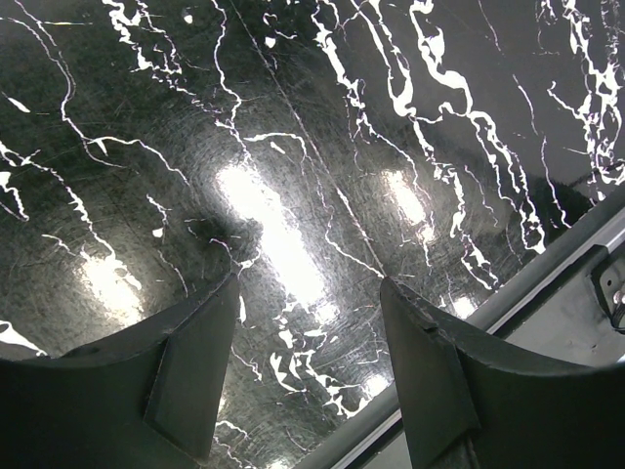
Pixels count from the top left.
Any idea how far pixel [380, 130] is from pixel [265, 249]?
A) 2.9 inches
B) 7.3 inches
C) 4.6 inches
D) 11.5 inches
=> C
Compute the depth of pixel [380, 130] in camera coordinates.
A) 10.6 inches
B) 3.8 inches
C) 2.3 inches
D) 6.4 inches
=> A
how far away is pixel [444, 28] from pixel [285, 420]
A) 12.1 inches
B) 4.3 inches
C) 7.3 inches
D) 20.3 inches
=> A
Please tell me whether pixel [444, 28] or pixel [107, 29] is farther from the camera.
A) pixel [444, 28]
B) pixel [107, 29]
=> A
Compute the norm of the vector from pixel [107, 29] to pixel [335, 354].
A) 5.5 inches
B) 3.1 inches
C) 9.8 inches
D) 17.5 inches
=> C
